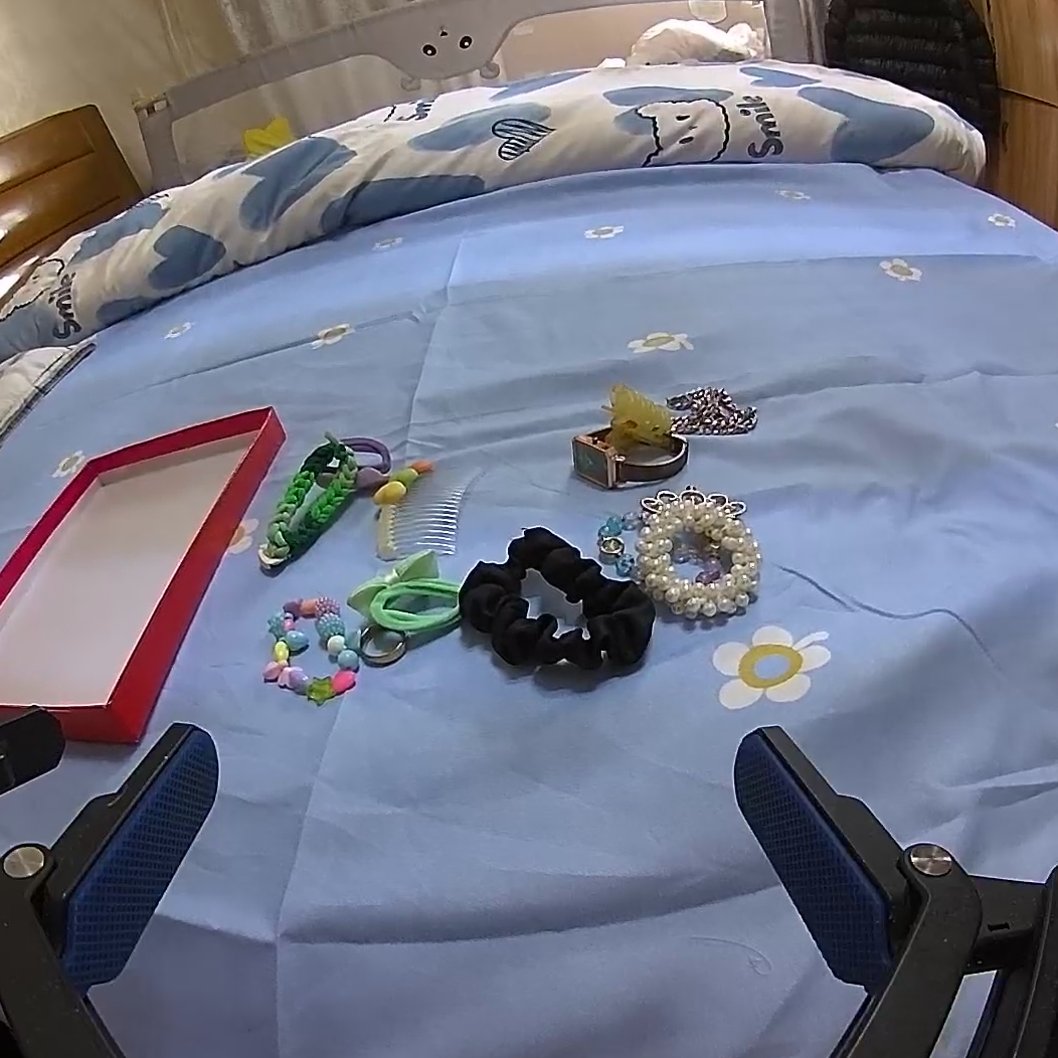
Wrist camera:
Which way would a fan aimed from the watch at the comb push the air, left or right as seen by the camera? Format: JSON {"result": "left"}
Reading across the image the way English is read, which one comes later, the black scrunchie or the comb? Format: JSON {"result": "the black scrunchie"}
